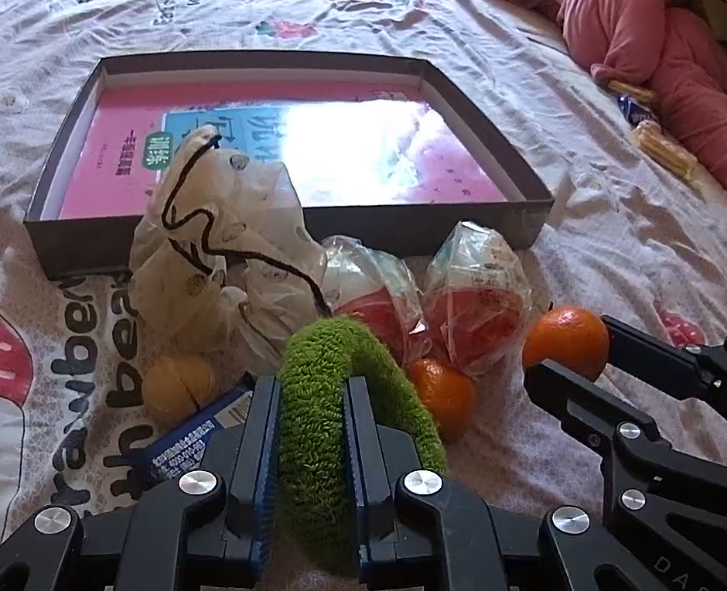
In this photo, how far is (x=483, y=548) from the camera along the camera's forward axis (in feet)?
0.206

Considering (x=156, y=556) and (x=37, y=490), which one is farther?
(x=37, y=490)

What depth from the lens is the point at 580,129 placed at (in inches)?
18.45

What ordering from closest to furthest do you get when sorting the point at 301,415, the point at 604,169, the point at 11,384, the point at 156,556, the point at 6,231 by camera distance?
the point at 156,556
the point at 301,415
the point at 11,384
the point at 6,231
the point at 604,169

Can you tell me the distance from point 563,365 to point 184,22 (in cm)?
51.9

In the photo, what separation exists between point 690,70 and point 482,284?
2.115 feet

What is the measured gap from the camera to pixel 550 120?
0.470m

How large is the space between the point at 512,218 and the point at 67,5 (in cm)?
58.1

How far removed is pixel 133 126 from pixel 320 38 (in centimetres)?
27.4

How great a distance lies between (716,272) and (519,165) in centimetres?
21.6

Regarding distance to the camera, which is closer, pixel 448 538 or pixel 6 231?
pixel 448 538

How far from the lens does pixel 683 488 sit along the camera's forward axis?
0.357 ft

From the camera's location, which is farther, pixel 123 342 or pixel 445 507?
pixel 123 342

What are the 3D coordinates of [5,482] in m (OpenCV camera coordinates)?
(-0.137, 0.077, 0.138)

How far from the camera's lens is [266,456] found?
85 mm

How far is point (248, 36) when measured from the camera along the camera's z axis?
17.91 inches

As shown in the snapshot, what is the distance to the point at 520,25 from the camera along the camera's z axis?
72.3 centimetres

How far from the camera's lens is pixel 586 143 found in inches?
17.66

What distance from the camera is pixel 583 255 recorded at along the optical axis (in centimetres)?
31.5

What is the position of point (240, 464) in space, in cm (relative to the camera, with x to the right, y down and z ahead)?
(-2.2, 3.1, 8.1)

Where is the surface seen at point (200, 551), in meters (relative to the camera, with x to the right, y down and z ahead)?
(-0.024, 0.040, 0.064)

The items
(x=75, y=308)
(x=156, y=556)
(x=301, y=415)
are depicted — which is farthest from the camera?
(x=75, y=308)

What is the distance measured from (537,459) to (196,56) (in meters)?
0.389
